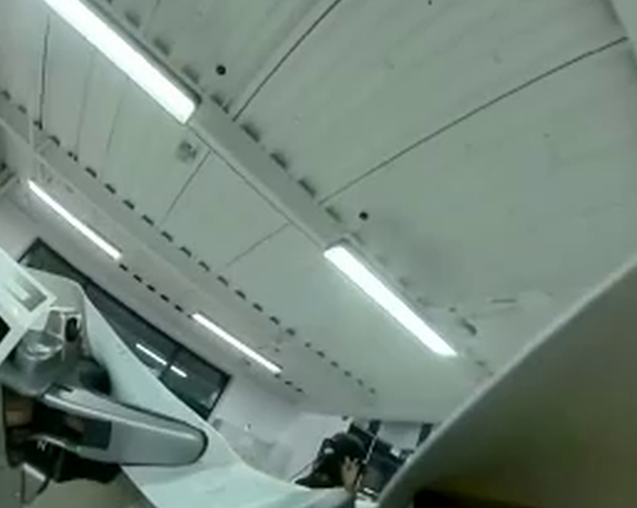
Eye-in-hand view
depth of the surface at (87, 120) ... 2.84 m
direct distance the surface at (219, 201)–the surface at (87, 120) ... 1.31 m
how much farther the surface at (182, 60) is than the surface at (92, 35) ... 0.47 m
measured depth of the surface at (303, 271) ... 3.12 m
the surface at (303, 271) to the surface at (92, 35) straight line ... 2.16 m
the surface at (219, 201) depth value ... 2.91 m
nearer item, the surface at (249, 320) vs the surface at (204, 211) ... the surface at (204, 211)
